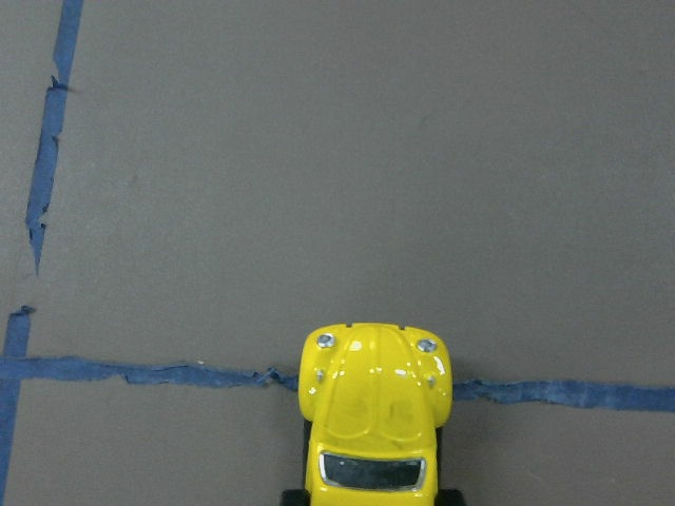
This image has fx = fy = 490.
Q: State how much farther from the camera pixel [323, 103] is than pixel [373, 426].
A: The gap is 76 mm.
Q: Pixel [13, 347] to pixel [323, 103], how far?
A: Roughly 165 mm in a straight line.
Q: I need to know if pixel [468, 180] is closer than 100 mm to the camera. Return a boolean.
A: false
